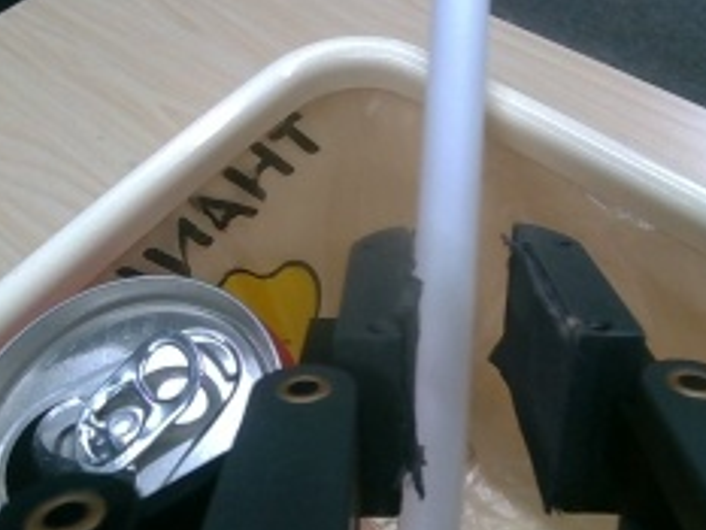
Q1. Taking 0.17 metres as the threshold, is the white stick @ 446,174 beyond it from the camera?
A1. nope

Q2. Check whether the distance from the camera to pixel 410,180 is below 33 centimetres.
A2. yep

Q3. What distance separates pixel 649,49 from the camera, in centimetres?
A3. 123.5

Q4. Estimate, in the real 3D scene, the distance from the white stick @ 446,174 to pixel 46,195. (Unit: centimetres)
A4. 29.6

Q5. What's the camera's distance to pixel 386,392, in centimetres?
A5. 7.6

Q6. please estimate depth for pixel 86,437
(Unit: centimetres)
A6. 10.8

